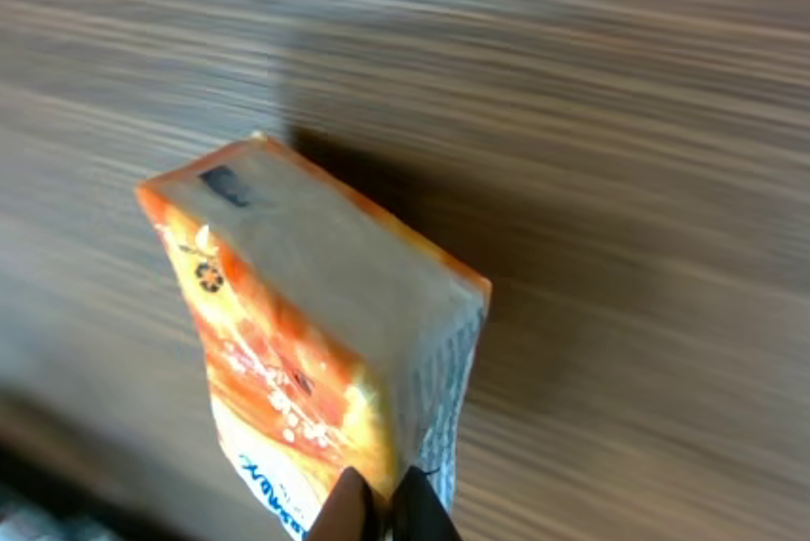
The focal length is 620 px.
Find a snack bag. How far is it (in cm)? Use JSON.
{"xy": [336, 306], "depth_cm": 7.8}
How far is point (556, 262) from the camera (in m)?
0.10
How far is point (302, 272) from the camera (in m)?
0.08
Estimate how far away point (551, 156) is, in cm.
8.7
